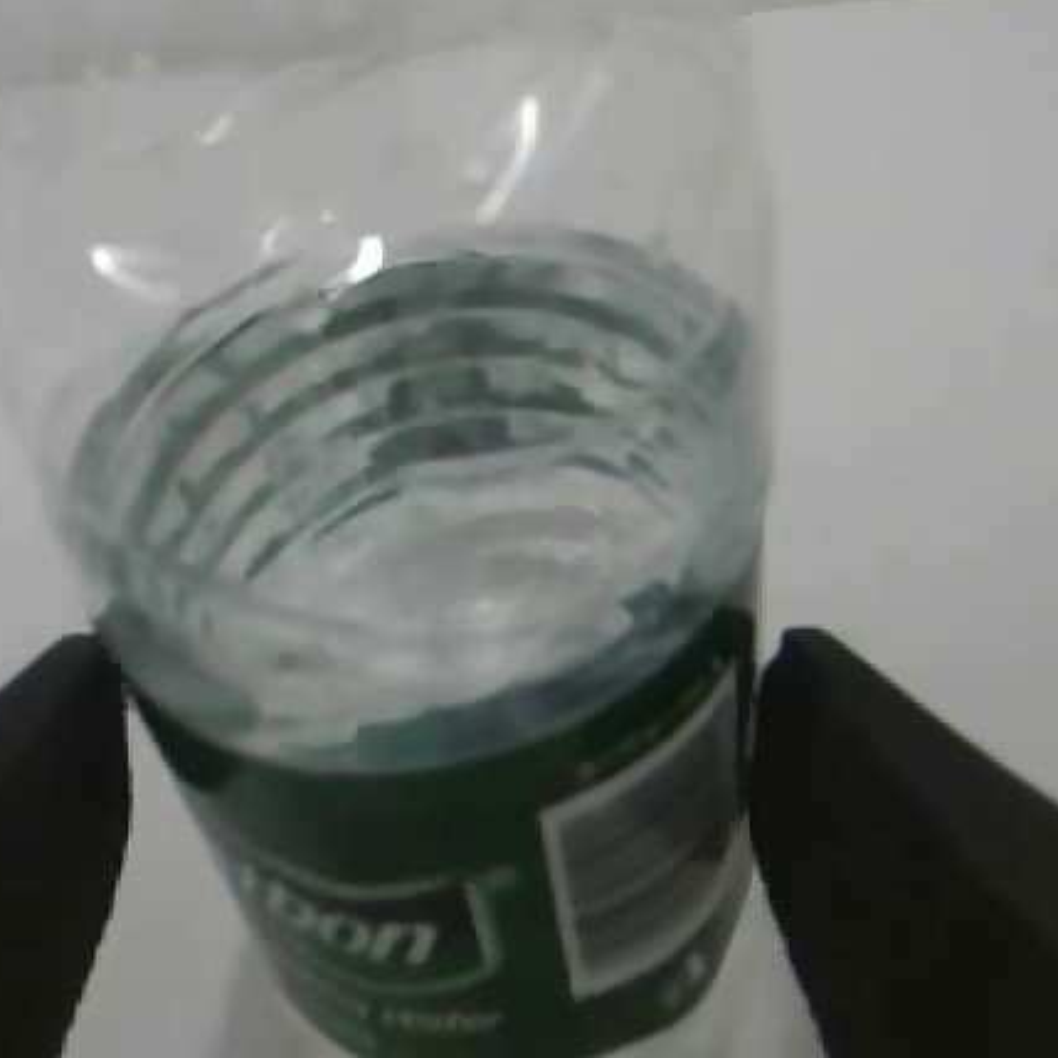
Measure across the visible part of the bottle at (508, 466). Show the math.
True size ≈ 13.7 cm
Edge pixels: (38, 466), (768, 466)
Size in pixels = 768 − 38 = 730 px
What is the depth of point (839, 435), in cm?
20.7
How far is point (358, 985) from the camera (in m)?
0.099
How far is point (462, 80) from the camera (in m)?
0.345
